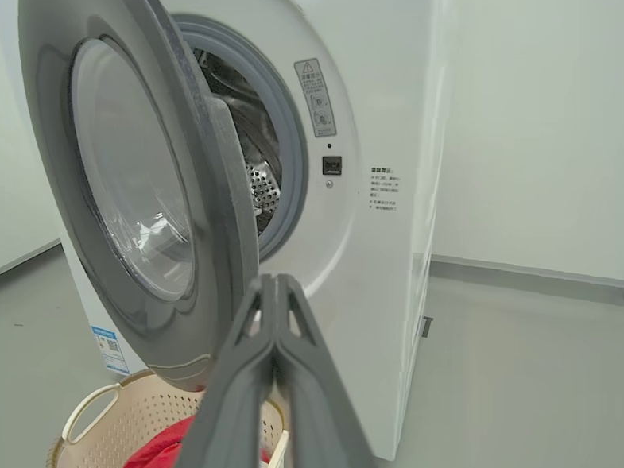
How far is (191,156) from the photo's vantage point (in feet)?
0.847

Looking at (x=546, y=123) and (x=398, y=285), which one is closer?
(x=398, y=285)

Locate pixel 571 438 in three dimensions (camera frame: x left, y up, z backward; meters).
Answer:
(-0.437, -0.344, -0.660)

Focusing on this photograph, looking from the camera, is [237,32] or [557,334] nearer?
[237,32]

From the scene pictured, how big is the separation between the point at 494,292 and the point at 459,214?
248mm

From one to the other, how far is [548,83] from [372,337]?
2.358 feet

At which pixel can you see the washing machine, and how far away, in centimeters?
(385, 227), 45.6 centimeters

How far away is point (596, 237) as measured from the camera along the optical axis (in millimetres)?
976

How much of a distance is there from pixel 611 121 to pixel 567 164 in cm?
10.8

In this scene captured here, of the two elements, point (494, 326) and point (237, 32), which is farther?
point (494, 326)

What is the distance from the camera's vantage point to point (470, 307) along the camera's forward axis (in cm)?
103.6

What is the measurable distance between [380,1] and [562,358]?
0.811m

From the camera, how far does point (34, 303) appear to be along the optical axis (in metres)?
1.102

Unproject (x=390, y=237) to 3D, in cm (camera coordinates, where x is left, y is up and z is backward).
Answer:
(-8.7, -0.5, -45.9)

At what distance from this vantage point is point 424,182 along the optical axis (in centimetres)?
45.7

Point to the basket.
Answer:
(92, 450)

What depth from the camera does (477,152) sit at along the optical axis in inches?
39.06

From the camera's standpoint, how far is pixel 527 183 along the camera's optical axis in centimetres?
98.1

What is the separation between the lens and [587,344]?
2.926 ft
